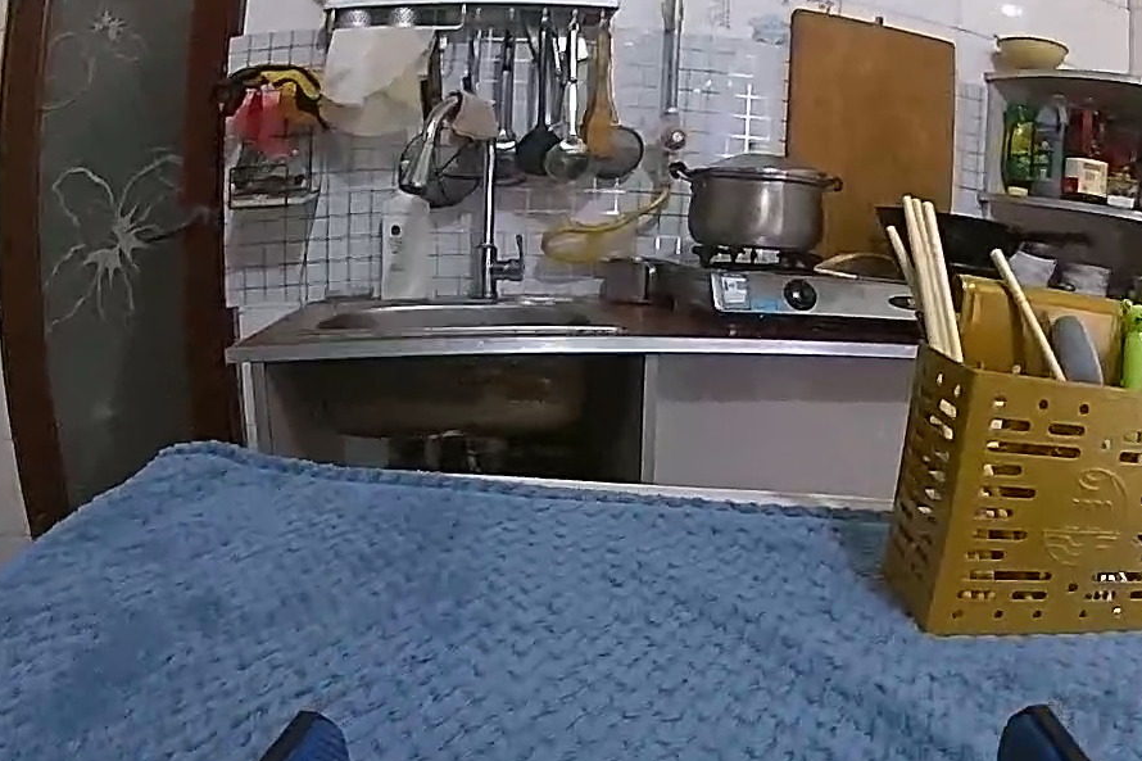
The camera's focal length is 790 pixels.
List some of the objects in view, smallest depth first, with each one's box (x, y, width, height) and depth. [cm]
gas stove: [662, 264, 254, 59]; 121.1 cm
silver cooking pot: [670, 153, 173, 99]; 128.4 cm
metal ladle: [545, 17, 47, 165]; 142.3 cm
metal faucet: [472, 144, 53, 156]; 145.1 cm
yellow bowl: [994, 36, 75, 37]; 157.2 cm
wooden cutting board: [787, 10, 169, 247]; 162.6 cm
green bottle: [1001, 104, 36, 92]; 167.1 cm

